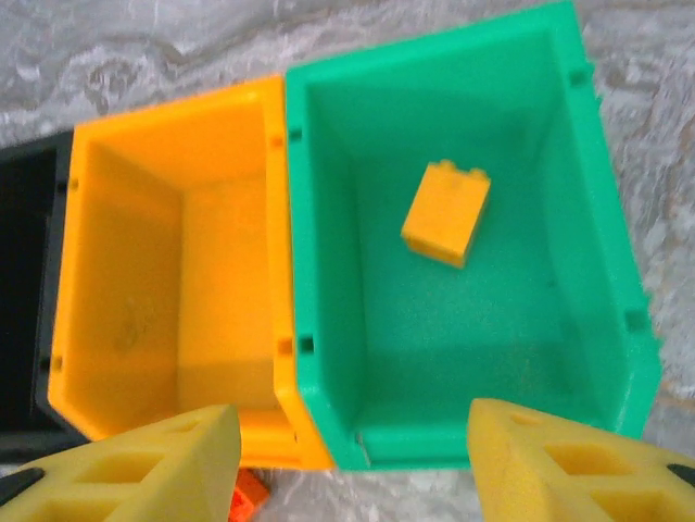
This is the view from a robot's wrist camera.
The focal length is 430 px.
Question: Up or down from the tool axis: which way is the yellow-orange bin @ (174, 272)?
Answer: Down.

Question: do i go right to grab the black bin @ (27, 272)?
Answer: No.

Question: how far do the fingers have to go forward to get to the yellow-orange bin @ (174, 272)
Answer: 17.0 cm.

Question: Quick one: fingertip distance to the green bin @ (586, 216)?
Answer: 11.4 cm.

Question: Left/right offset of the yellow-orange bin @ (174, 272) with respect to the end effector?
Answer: Left: 11.1 cm.

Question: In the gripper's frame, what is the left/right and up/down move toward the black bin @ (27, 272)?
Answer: Left: 22.8 cm; down: 6.2 cm.

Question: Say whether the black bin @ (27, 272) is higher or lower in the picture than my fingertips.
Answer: Higher.

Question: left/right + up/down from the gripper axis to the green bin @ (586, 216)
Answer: Right: 8.4 cm; up: 2.2 cm.

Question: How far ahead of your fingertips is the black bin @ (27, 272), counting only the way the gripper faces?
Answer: 19.8 cm.

